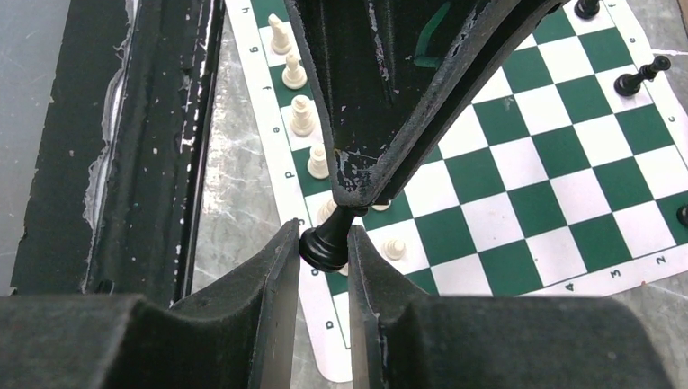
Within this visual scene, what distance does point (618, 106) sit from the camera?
31.7cm

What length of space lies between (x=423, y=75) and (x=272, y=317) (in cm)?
7.0

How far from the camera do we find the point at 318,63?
114mm

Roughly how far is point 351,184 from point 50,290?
0.856ft

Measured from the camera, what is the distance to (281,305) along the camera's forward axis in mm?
92

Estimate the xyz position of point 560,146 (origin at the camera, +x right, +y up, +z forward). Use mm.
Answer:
(171, 38, 307)

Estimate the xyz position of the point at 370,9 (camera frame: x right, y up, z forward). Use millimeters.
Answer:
(7, 50, 104)

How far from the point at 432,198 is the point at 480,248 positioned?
0.164ft

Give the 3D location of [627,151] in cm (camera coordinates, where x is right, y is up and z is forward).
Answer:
(22.4, 3.4, 30.9)

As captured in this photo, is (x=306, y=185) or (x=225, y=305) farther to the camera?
(x=306, y=185)

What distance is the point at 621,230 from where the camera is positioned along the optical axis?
0.968ft

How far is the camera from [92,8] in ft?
1.03

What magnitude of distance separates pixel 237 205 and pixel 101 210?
99 millimetres

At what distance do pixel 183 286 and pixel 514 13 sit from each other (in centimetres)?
26.1

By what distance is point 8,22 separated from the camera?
30.9 centimetres

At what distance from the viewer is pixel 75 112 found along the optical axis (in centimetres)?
29.5

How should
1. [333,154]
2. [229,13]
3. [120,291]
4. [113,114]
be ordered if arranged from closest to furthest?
[333,154] → [120,291] → [113,114] → [229,13]

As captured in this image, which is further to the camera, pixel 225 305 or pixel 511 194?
pixel 511 194

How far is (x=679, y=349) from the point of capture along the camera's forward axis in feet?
0.92

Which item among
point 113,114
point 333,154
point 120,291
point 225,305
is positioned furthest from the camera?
point 113,114

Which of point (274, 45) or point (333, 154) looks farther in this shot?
point (274, 45)

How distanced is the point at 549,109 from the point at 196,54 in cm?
29.0

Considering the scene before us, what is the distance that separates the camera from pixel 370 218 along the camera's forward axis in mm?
289
